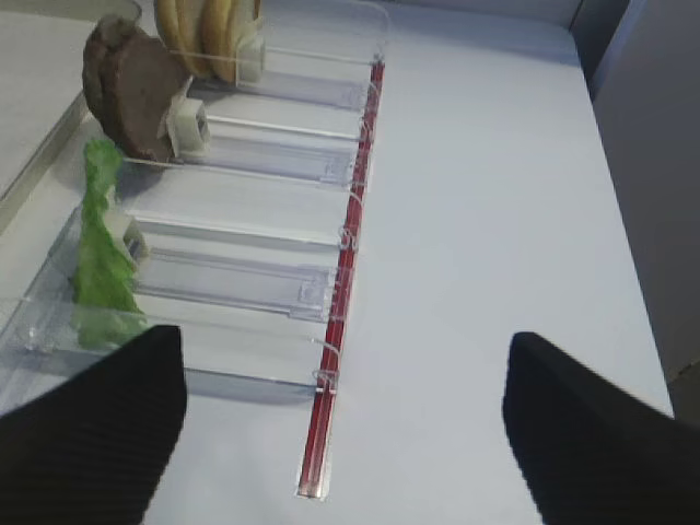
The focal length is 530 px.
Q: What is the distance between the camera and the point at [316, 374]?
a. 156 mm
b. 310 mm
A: b
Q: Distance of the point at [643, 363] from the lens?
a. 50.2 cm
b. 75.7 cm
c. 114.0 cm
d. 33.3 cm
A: d
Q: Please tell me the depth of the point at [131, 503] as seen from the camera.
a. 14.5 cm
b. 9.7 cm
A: b
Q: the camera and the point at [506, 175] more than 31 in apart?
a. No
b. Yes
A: a
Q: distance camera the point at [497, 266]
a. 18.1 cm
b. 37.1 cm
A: b
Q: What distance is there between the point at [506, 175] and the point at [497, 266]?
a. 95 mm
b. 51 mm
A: a
